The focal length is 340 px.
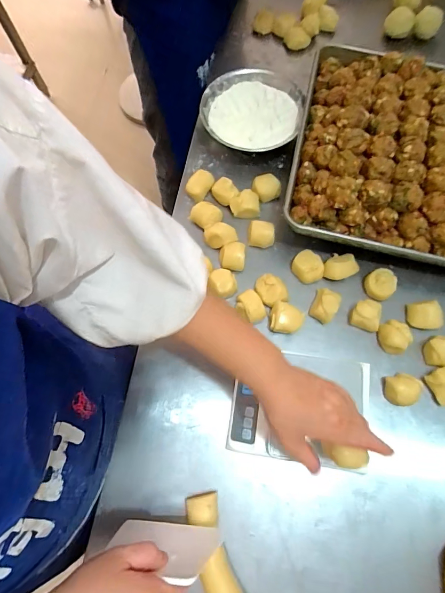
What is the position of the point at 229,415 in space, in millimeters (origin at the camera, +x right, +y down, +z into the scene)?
(10, 173, 492)

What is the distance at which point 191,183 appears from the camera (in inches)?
23.68

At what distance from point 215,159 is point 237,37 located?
0.32 metres

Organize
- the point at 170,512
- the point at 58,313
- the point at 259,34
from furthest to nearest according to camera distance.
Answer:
the point at 259,34
the point at 170,512
the point at 58,313

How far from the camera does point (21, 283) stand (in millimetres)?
230

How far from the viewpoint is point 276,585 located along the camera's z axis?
1.383 ft

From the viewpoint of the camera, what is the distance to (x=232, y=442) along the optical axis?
0.47 meters

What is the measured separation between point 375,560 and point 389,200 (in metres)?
0.49

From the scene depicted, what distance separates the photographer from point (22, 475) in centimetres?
24.3

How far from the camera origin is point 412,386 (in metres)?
0.48

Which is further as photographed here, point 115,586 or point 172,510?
point 172,510

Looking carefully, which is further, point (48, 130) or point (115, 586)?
point (115, 586)

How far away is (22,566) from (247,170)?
2.083 ft

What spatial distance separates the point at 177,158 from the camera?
2.960 feet

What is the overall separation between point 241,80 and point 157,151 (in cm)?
35.0

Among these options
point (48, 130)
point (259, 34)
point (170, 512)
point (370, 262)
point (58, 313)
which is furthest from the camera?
point (259, 34)

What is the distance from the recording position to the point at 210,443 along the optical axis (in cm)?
48.6

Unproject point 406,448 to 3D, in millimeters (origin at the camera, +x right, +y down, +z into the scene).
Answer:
(259, 215, 479)

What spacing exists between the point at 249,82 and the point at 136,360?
556 millimetres

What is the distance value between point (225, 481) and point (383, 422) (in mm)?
241

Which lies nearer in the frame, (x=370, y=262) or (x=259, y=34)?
(x=370, y=262)

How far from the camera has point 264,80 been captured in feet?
2.12

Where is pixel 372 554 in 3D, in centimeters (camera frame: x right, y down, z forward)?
(19.4, 33.4, 43.9)
